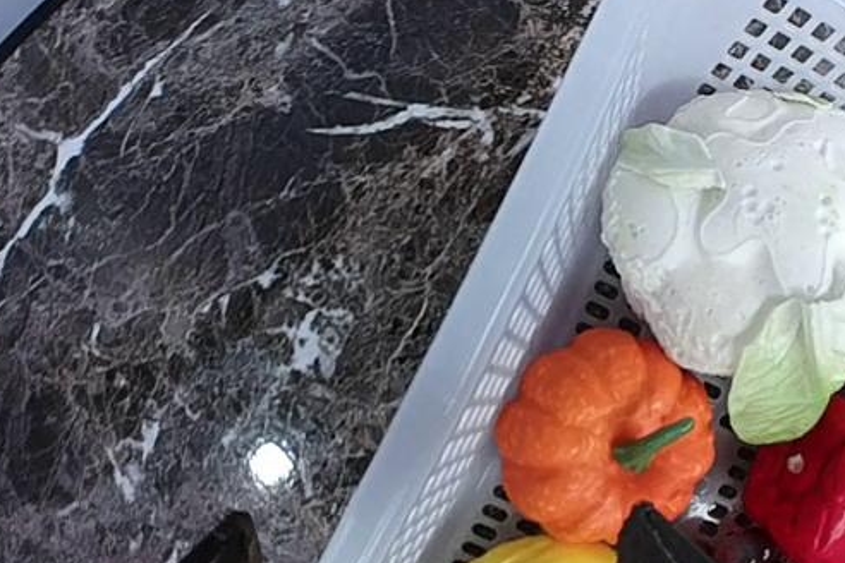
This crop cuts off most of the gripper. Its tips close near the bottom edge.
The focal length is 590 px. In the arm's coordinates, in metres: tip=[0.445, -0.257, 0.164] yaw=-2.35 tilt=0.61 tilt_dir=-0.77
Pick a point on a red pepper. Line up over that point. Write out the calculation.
Red pepper: pixel (838, 493)
Going straight down, the gripper lands at: (442, 475)
Offset right in the image ~ 0.141 m
Offset up in the image ~ -0.028 m
Image right, in the arm's axes = (cos(yaw), sin(yaw)) = (cos(-2.35), sin(-2.35)) = (-0.703, -0.711)
Image up, in the arm's axes = (-sin(yaw), cos(yaw)) = (0.711, -0.703)
Move = offset right * image right + offset up * image up = 0.141 * (-0.703, -0.711) + (-0.028) * (0.711, -0.703) = (-0.119, -0.081) m
Goal = tip + move = (0.445, -0.257) + (-0.119, -0.081) = (0.326, -0.338) m
Distance to move = sqrt((-0.119)**2 + (-0.081)**2) = 0.144 m
Lined up before the move (within 0.02 m)? 0.144 >= 0.02, so no
